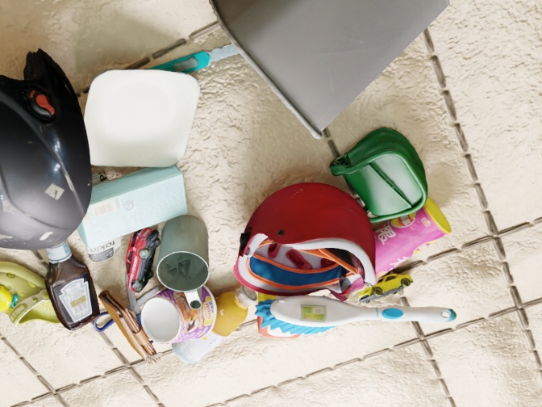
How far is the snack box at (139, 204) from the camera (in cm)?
113.7
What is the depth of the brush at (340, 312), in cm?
121.4
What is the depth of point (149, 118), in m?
1.055
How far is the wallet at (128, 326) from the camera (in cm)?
129.7
